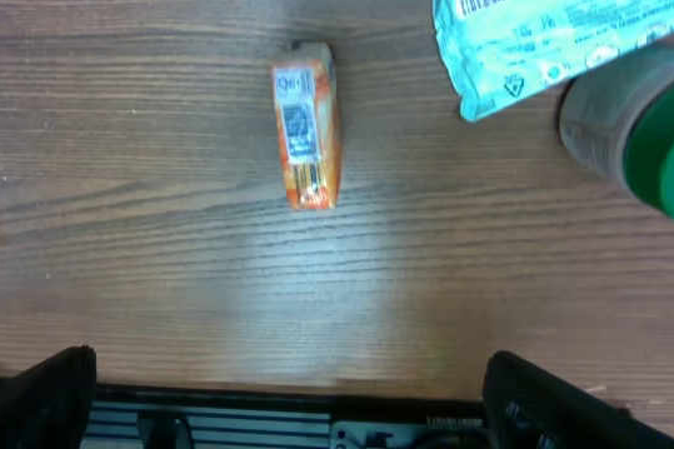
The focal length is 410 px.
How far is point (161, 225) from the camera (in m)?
0.285
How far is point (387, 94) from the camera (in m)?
0.229
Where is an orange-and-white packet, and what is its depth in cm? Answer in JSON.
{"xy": [303, 68], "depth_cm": 17.7}
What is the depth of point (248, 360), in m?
0.343
